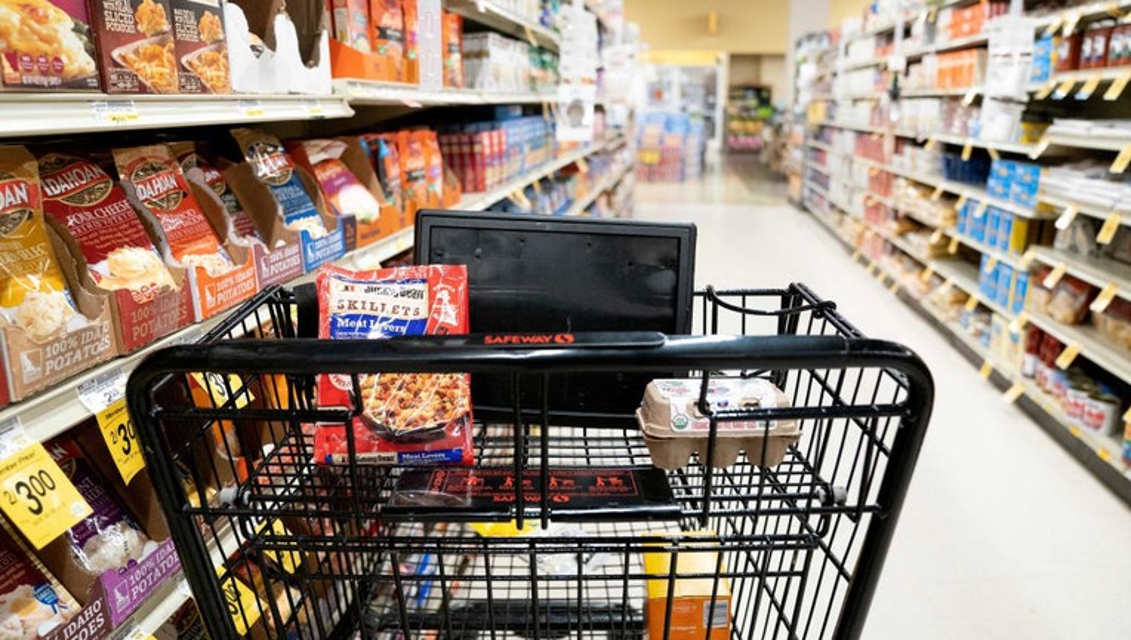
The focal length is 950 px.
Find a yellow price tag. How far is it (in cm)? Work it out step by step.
Pixel: (122, 439)
Edge pixels: (111, 405), (132, 479)
Size in the image = √((132 − 111)² + (479 − 405)²) = 77 px
Real size ≈ 12.0 cm
Distance = focal length × real size ÷ size in the image = 950 × 12.0 ÷ 77 = 148.1 cm
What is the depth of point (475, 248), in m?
1.56
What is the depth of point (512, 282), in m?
1.56
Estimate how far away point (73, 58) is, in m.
1.36
